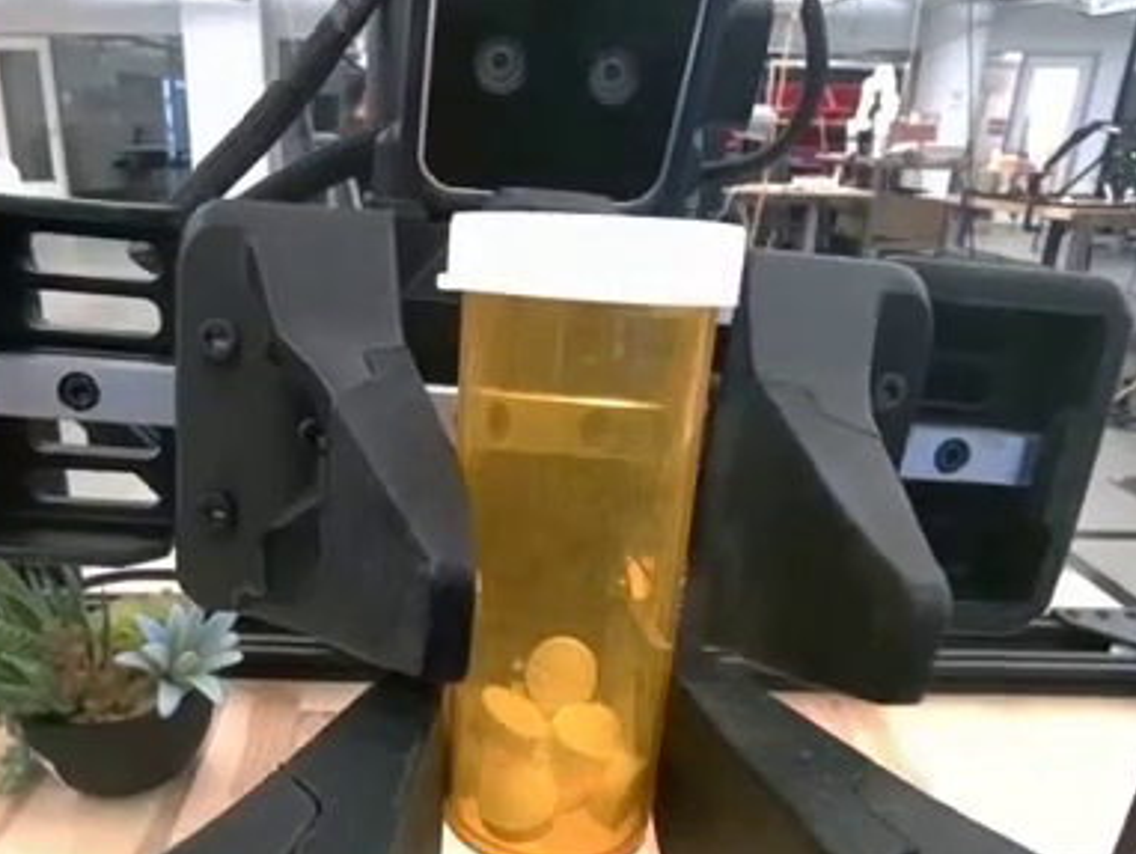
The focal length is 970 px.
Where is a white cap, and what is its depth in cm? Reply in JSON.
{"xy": [524, 254], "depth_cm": 8.5}
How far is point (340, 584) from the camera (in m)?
0.114
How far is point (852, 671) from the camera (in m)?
0.094
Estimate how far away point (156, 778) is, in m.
0.484
